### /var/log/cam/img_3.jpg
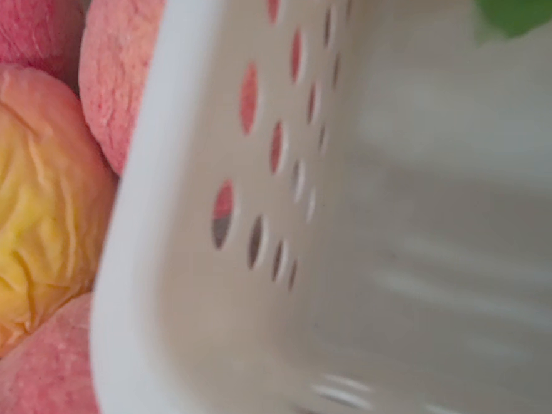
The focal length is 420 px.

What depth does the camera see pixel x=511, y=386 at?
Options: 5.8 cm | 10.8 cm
10.8 cm
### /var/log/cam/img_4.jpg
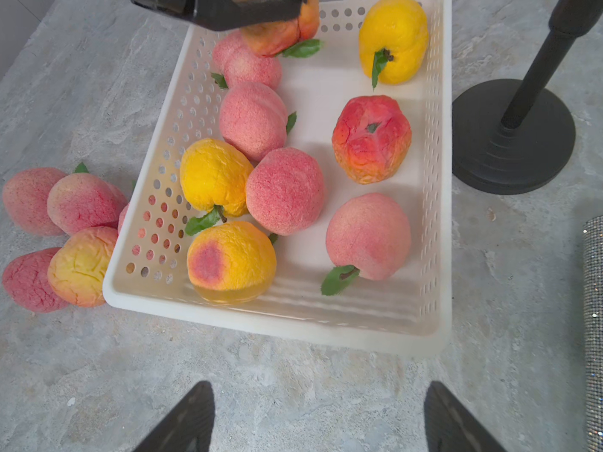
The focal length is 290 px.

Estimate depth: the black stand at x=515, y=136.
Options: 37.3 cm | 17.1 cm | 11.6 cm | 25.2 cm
25.2 cm
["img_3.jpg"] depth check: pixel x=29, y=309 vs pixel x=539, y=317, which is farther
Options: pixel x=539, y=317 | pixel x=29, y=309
pixel x=539, y=317
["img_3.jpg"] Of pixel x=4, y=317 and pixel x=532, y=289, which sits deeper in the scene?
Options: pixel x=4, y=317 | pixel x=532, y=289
pixel x=532, y=289
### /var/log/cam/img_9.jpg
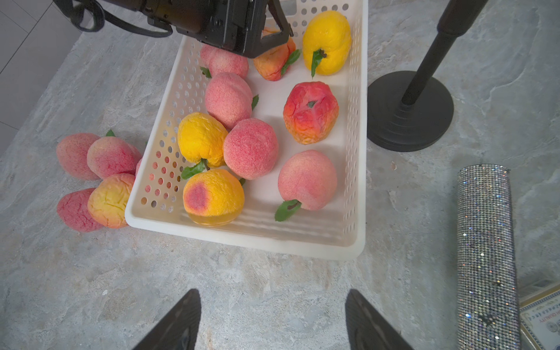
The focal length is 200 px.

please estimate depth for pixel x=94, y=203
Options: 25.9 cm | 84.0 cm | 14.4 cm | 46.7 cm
25.9 cm
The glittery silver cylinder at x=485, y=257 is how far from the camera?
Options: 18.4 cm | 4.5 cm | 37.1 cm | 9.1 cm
18.4 cm
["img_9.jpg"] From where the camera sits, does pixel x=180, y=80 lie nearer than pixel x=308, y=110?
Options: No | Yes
No
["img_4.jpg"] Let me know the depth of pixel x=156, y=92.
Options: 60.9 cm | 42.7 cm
42.7 cm
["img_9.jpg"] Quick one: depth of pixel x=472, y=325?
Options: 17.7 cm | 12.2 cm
17.7 cm
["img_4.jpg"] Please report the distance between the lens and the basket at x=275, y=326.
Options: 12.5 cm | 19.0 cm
19.0 cm
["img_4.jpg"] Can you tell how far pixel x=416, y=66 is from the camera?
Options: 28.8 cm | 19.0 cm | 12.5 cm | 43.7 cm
28.8 cm
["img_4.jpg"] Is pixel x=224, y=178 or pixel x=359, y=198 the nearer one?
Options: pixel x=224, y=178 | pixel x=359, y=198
pixel x=359, y=198
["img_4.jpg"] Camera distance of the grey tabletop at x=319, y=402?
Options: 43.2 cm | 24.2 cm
24.2 cm
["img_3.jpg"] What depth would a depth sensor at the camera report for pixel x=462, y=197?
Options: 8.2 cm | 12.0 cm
12.0 cm
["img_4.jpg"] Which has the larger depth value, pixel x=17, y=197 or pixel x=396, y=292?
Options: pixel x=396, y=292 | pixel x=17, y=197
pixel x=17, y=197
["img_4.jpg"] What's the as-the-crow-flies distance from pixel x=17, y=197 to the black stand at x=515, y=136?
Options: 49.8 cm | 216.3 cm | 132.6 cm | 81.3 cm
49.8 cm
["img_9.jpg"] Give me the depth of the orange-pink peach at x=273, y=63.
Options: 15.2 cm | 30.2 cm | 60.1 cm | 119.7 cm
30.2 cm
